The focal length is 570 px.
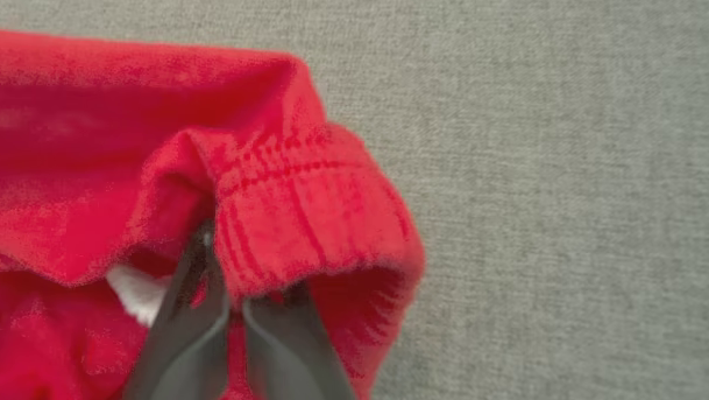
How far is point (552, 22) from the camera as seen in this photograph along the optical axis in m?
0.177

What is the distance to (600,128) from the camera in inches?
6.17

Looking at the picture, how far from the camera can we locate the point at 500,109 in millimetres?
161

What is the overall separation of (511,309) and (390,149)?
4.9 cm

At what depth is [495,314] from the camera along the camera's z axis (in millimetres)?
131

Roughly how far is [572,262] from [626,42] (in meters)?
0.069

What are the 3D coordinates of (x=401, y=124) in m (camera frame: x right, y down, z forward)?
(0.011, -0.020, 0.158)

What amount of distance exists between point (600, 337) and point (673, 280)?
0.068ft

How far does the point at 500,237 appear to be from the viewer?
5.54 inches

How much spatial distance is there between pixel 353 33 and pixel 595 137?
7.1cm

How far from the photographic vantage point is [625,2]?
0.180m

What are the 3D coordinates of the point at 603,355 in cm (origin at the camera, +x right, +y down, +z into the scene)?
(4.9, 3.2, 12.7)

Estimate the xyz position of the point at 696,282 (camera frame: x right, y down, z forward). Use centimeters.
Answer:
(7.0, 1.8, 13.6)

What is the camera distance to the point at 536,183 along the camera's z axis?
148mm

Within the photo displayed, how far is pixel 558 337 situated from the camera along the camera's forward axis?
0.423 ft

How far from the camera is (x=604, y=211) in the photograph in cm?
14.4

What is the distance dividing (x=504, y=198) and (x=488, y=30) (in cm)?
5.6

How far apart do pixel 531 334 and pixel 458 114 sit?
60 millimetres
